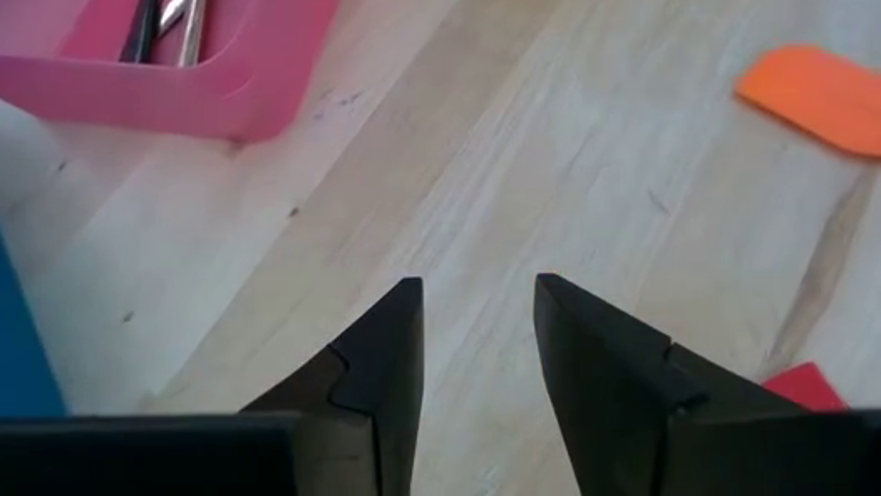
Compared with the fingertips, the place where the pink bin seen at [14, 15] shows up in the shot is higher.
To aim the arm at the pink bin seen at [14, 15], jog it 23.8 cm left and 5.0 cm up.
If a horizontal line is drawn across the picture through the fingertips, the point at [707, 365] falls below it.
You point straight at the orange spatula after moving 15.1 cm right and 2.2 cm up.
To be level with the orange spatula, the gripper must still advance 12.3 cm.
